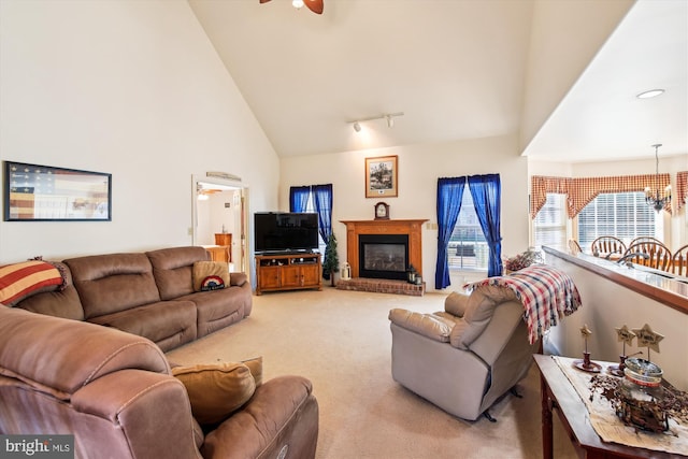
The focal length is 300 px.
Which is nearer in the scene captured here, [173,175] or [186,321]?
[186,321]

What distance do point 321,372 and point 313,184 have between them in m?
4.63

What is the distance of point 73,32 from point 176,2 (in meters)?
1.73

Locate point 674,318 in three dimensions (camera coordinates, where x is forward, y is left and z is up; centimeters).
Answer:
(141, -157, -42)

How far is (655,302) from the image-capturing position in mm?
1564

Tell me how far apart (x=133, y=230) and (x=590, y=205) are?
8092 millimetres

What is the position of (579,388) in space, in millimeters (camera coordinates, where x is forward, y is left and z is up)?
(1366, -1090, -735)

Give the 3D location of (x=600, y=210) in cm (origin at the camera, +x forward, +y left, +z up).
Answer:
(599, -519, 39)

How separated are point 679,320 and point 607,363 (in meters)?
0.39

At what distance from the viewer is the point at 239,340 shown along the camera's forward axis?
3.52 meters

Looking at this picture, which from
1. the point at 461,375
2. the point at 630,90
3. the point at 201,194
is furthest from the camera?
the point at 201,194

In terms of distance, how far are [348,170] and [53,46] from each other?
4.59 meters

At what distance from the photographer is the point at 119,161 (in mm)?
3684

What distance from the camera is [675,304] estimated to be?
1.35 meters

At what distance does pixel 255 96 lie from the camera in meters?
5.66

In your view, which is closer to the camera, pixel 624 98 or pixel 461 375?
pixel 461 375

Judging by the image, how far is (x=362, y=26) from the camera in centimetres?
421

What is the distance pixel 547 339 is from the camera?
3.36 m

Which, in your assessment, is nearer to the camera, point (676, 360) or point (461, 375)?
point (676, 360)

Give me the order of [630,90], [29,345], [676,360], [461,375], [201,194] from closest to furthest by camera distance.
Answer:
[29,345], [676,360], [461,375], [630,90], [201,194]

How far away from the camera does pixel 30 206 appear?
2.91 metres

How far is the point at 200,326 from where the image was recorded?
349 cm

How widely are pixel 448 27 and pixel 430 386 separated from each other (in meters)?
4.35
